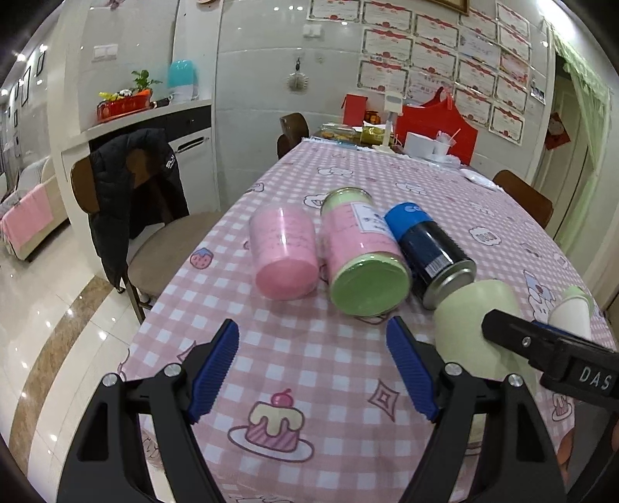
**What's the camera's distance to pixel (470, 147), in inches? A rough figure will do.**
36 inches.

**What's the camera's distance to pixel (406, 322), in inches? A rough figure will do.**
8 inches.

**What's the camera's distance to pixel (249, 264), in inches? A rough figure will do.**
10 inches.

